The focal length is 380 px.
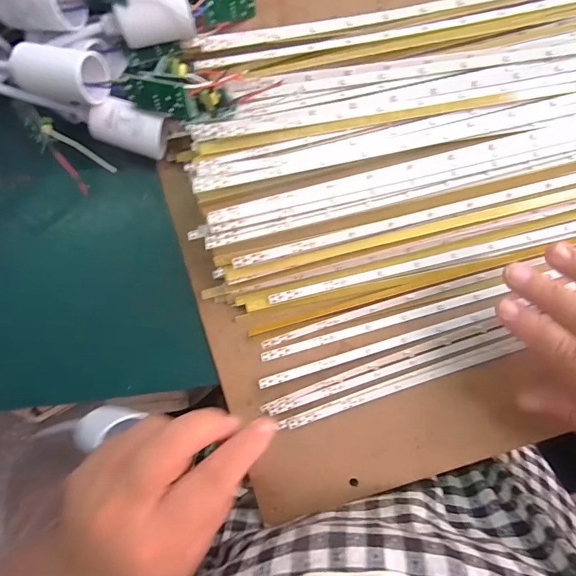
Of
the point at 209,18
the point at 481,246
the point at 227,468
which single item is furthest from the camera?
the point at 209,18

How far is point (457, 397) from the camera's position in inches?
9.59

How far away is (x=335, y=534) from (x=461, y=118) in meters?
0.246

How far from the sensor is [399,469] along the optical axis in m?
0.245

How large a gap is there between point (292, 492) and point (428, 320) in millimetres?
149

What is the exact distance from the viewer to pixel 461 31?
0.790 feet

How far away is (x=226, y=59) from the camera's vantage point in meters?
0.259

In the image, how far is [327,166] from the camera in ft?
0.735

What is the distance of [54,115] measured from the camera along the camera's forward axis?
0.276 metres

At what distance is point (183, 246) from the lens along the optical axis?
0.907ft

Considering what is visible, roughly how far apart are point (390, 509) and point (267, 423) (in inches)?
3.62

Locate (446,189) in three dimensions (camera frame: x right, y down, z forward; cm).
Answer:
(9.9, -6.0, 22.7)

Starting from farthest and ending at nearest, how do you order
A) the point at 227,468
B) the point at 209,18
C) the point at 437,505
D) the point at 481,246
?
1. the point at 209,18
2. the point at 481,246
3. the point at 437,505
4. the point at 227,468

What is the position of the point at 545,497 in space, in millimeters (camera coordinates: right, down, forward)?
(198, 161, 266)

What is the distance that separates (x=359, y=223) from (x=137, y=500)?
186 millimetres

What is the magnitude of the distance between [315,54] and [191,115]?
0.091 meters

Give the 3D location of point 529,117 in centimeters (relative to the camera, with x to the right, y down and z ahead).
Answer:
(14.7, -10.3, 22.0)

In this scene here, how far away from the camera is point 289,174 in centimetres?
22.5

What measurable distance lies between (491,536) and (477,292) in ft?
0.483

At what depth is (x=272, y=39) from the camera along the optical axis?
0.262 meters

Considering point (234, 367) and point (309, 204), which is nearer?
point (309, 204)

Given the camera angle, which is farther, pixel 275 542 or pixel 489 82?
pixel 489 82

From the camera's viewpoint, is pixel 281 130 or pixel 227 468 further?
pixel 281 130
